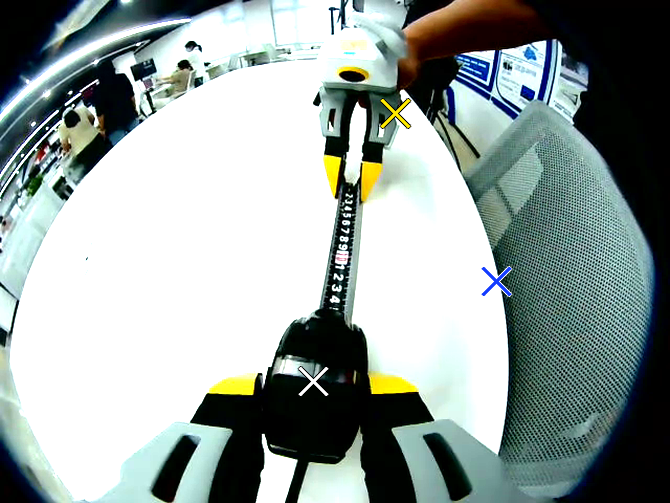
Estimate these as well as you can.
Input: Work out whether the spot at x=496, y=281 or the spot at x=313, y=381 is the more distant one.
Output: the spot at x=496, y=281
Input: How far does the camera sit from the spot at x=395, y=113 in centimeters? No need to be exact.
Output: 19 centimetres
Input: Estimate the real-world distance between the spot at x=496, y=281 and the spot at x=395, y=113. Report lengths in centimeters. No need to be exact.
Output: 21 centimetres
